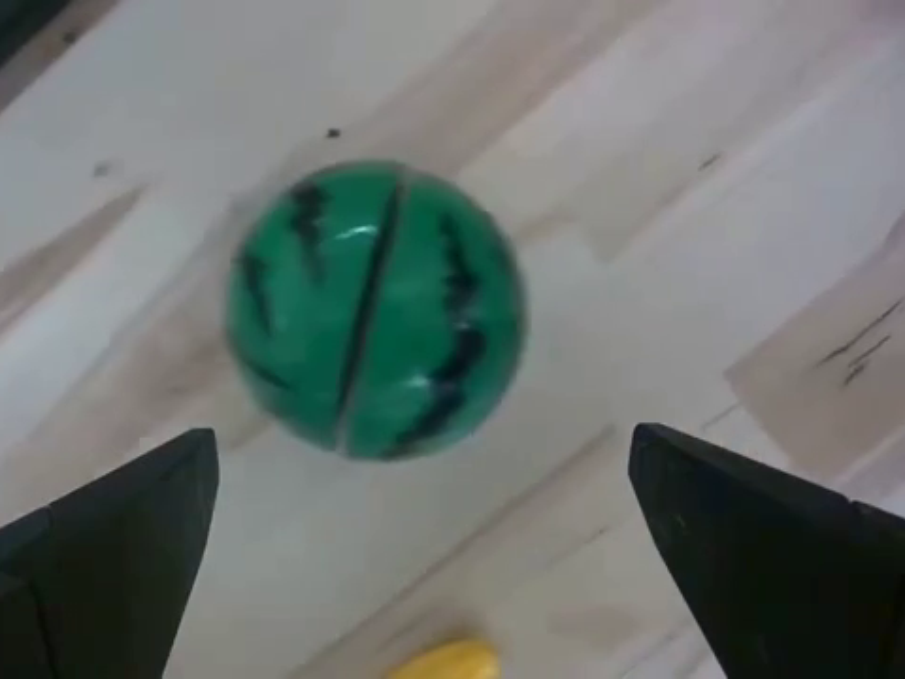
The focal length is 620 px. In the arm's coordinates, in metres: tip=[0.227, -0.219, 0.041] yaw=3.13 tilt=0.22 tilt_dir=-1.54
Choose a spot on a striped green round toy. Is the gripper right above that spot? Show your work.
Striped green round toy: at (376, 295)
Going straight down, the gripper lands at: (423, 441)
Gap right in the picture ≈ -0.009 m
Gap up in the picture ≈ 0.027 m
Picture right, in the arm's axes = (cos(yaw), sin(yaw)) = (cos(3.13), sin(3.13)) = (-1.000, 0.012)
Picture up, in the arm's axes = (-sin(yaw), cos(yaw)) = (-0.012, -1.000)
Move = gap right · picture right + gap up · picture up = -0.009 · (-1.000, 0.012) + 0.027 · (-0.012, -1.000) = (0.009, -0.027) m
Target = tip + move = (0.227, -0.219) + (0.009, -0.027) = (0.236, -0.246) m
Length of the move = √(0.009² + (-0.027)²) = 0.028 m
Lined up (within 0.02 m)? 0.028 ≥ 0.02, so no
